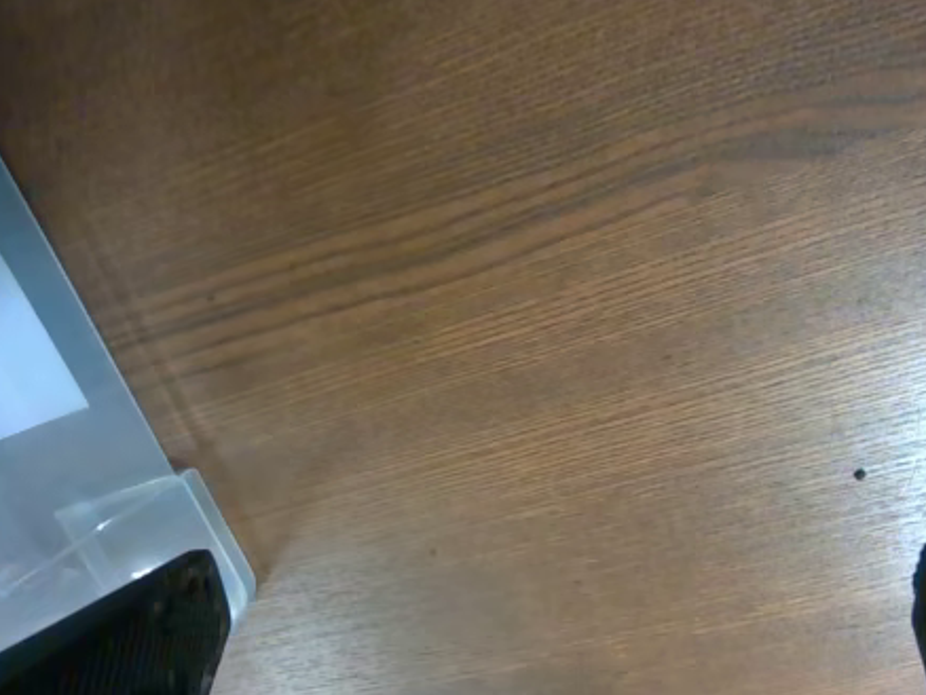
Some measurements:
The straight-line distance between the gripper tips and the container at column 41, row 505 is 31.6 centimeters.
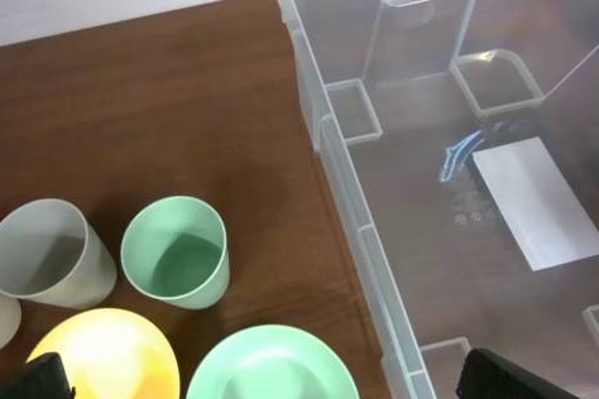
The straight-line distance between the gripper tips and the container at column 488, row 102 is 43.3 centimeters.
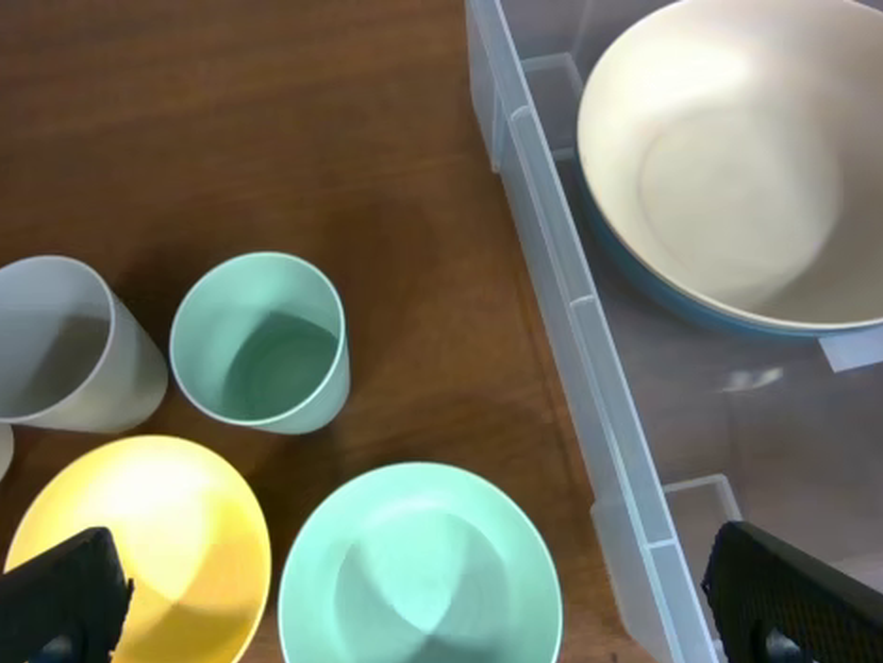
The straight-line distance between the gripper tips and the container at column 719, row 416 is 28.0 centimeters.
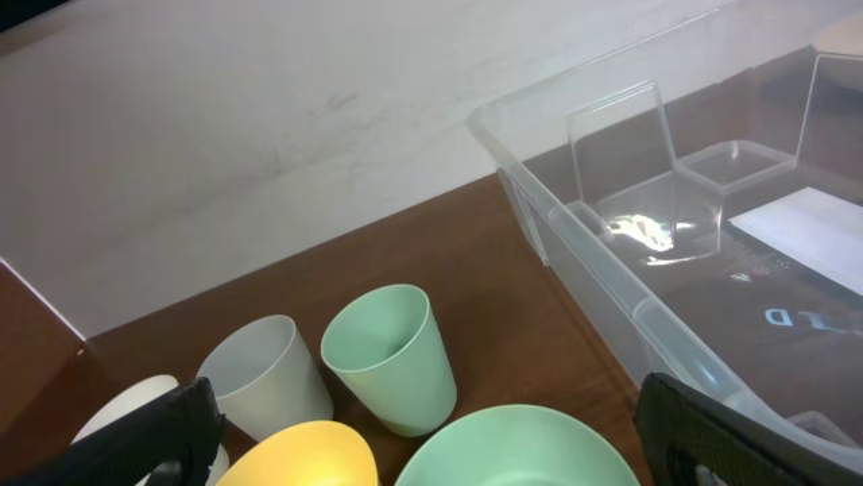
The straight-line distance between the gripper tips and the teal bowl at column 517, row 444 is 17.3 centimeters.
